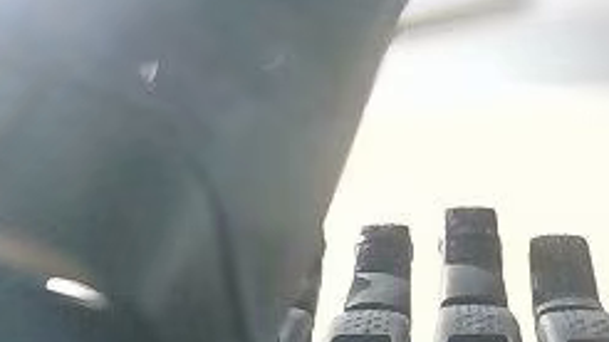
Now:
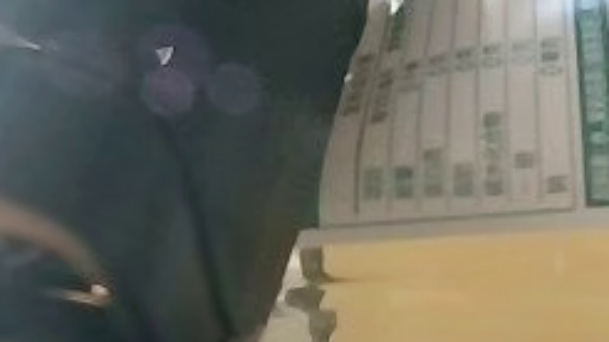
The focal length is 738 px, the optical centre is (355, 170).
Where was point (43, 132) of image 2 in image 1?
moved
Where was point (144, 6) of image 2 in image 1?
moved
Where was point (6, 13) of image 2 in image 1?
moved
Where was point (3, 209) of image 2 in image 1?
moved
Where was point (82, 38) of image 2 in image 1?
moved
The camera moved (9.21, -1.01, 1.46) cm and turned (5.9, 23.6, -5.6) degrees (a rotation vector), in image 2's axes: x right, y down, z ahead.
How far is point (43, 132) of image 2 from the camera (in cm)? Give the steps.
Same point in image 1: it moved, so can't triangulate
Depth by eye: about 5.2 cm
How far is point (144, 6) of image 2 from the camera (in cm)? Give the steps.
Same point in image 1: it moved, so can't triangulate
Depth by eye: about 5.5 cm
